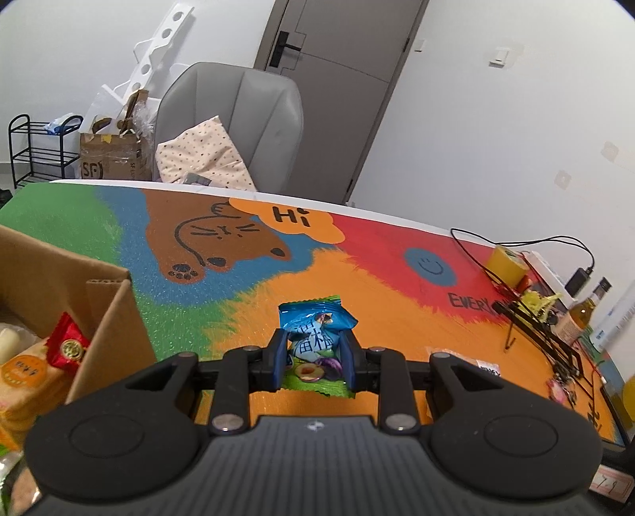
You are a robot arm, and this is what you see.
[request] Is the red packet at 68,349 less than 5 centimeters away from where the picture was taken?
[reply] no
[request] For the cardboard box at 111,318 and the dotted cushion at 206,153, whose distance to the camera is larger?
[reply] the dotted cushion
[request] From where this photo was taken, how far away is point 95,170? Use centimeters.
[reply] around 127.5 centimeters
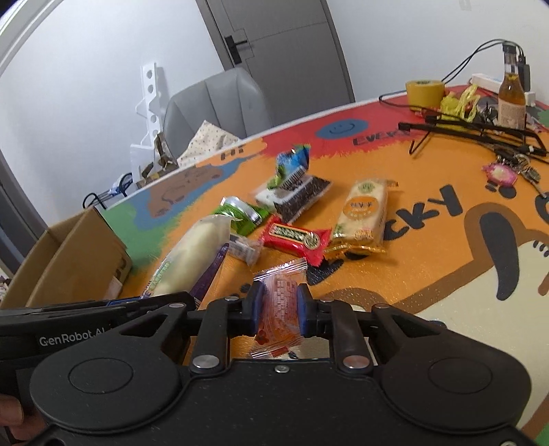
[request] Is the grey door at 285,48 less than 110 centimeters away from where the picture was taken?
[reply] no
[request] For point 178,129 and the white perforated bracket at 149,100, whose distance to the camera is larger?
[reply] the white perforated bracket at 149,100
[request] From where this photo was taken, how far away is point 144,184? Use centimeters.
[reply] around 171.5 centimeters
